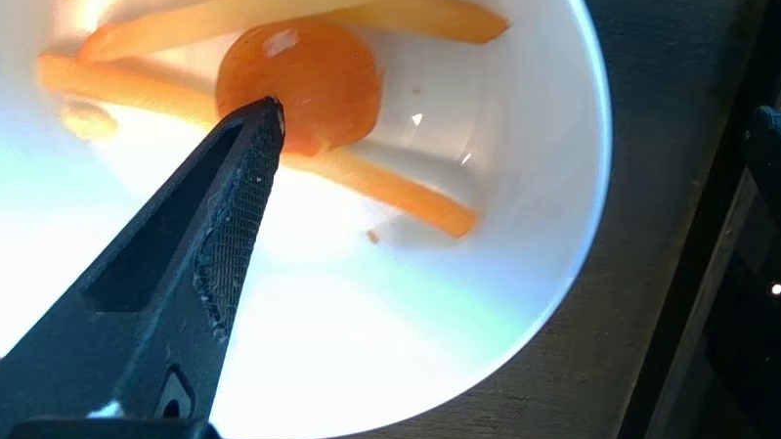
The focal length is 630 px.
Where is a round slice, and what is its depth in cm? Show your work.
Position in the image: (299, 60)
Edges: (219, 74), (379, 97)
Size in the image = √((379 − 219)² + (97 − 74)²) = 162 px
True size ≈ 3.4 cm
Distance from the camera = focal length × true size ÷ size in the image = 630 × 3.4 ÷ 162 = 13.2 cm
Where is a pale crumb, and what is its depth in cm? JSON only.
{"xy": [91, 123], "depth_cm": 13.3}
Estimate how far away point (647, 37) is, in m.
0.136
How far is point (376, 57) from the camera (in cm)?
13.4
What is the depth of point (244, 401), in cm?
12.3
